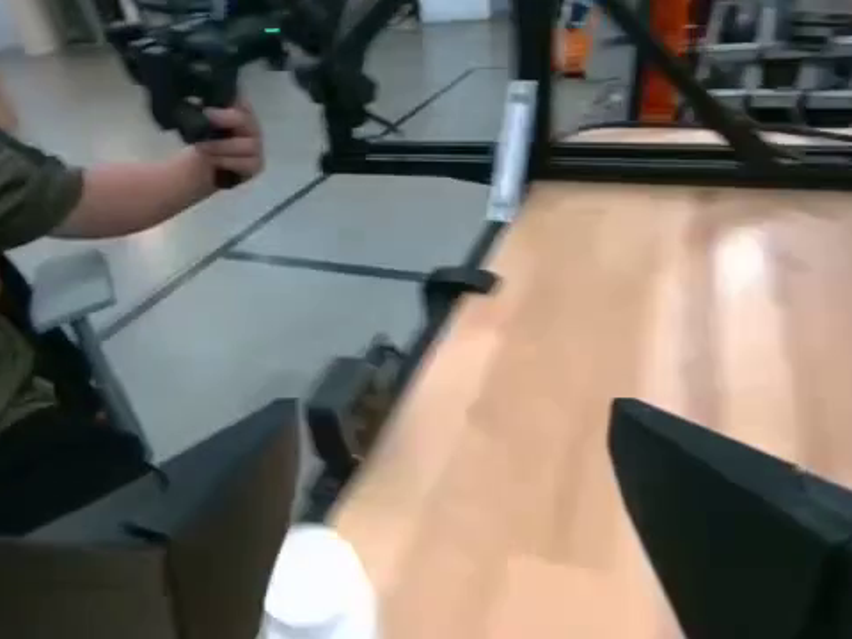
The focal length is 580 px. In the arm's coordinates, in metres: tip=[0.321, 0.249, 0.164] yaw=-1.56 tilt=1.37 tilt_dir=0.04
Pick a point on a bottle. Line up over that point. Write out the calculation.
Bottle: pixel (315, 577)
Where the gripper would land: below the image
Offset right in the image ≈ -0.055 m
Offset up in the image ≈ 0.037 m
Image right, in the arm's axes = (cos(yaw), sin(yaw)) = (cos(-1.56), sin(-1.56)) = (0.011, -1.000)
Image up, in the arm's axes = (-sin(yaw), cos(yaw)) = (1.000, 0.011)
Move = offset right × image right + offset up × image up = -0.055 × (0.011, -1.000) + 0.037 × (1.000, 0.011) = (0.036, 0.055) m
New position = tip + move = (0.321, 0.249) + (0.036, 0.055) = (0.357, 0.304) m
Distance to move = √(0.036² + 0.055²) = 0.066 m
Lined up before moving (within 0.02 m)? 0.066 ≥ 0.02, so no
